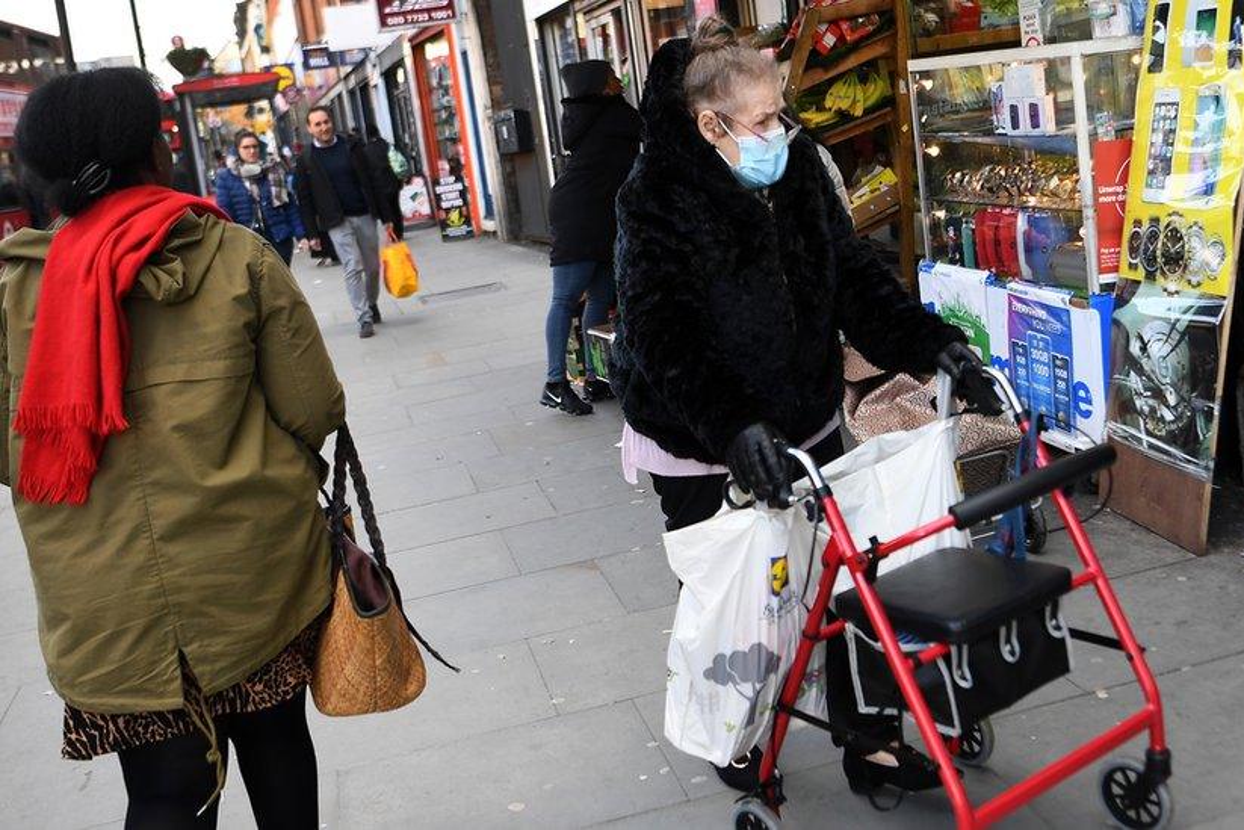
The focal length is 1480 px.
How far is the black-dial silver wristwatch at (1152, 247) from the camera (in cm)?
489.5
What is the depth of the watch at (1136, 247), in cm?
498.8
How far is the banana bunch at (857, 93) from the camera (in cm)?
666.8
